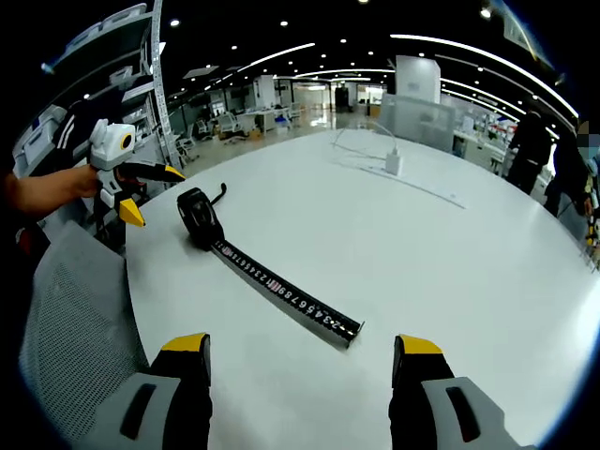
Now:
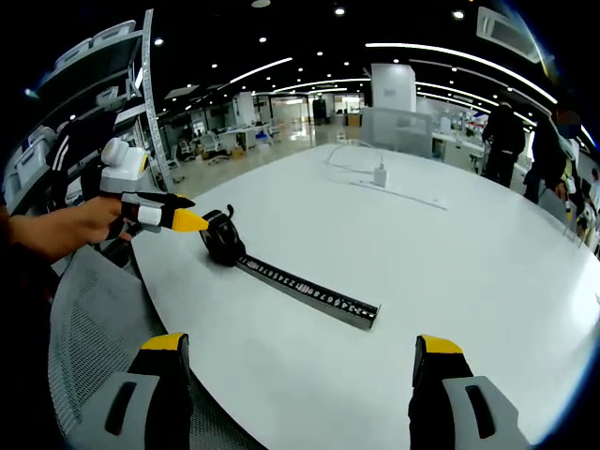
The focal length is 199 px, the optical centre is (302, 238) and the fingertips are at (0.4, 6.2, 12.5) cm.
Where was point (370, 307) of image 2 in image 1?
[351, 322]
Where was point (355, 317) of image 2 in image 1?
[330, 332]
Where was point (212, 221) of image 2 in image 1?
[189, 199]
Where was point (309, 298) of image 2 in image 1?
[279, 299]
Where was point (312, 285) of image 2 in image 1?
[285, 283]
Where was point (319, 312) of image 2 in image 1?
[288, 317]
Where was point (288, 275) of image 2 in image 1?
[260, 267]
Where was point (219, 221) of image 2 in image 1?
[196, 200]
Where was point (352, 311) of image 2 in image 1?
[326, 324]
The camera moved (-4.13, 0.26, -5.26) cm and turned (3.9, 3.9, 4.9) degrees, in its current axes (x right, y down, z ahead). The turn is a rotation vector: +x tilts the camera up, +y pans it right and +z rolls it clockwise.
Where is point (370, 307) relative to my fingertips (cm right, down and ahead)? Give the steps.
Match in image 1: (351, 322)
Lens distortion: small
Without the rotation = (351, 322) rotated by (-3.9, -3.9, -4.9) degrees = (346, 333)
Parallax in y = 333 - 307 = 26 px
Pixels from centre = 333 - 238 = 95 px
Depth = (focal length * move down - pixels from centre * move ahead) / parallax = (199 * 0.26 - 95 * (-5.26)) / 26 = (51.74 - (-499.7)) / 26 = 551.44 / 26 = 21.2 cm
Right of the camera ≈ 7.9 cm
Down from the camera ≈ 8.1 cm
From the fingertips = (right, down, depth) - fingertips = (7.9, 8.1, 21.2) - (0.4, 6.2, 12.5) = (7.5, 1.9, 8.7) cm
Would closing now pinch that exact spot? no
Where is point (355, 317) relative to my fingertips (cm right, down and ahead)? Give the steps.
Match in image 1: (330, 332)
Lens distortion: too large to triangulate
Estimated depth ≈ 21.6 cm
Right of the camera ≈ 6.2 cm
Down from the camera ≈ 9.3 cm
From the fingertips = (right, down, depth) - fingertips = (6.2, 9.3, 21.6) - (0.4, 6.2, 12.5) = (5.8, 3.1, 9.1) cm
Would closing now pinch that exact spot? no
